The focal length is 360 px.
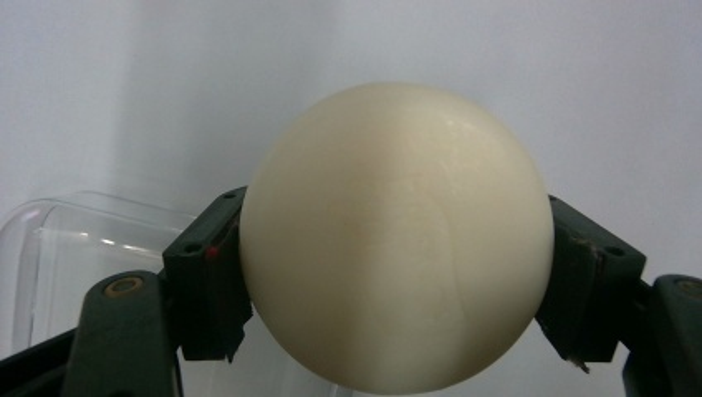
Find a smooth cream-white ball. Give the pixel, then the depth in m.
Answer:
[398, 240], 0.068 m

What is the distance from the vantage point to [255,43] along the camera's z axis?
135 millimetres

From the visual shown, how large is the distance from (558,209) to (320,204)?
57 millimetres

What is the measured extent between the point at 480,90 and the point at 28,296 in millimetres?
205

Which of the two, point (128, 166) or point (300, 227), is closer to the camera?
point (300, 227)

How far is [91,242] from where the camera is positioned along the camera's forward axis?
148mm

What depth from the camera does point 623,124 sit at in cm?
13.3

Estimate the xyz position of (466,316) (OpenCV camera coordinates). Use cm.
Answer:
(2.3, 2.3, 7.1)

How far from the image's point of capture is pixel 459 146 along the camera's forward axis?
0.067 metres

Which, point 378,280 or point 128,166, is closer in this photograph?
point 378,280

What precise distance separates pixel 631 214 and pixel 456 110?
0.377 feet

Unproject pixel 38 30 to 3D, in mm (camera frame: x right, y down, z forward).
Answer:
(-120, -65, 137)

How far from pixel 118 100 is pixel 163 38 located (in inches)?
1.18

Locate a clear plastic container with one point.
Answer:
(90, 240)

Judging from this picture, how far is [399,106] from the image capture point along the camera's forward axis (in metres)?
0.068

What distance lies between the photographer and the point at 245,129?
0.458 ft

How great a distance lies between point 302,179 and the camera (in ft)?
0.229

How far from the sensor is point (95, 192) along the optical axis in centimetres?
14.6

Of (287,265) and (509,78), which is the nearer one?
(287,265)
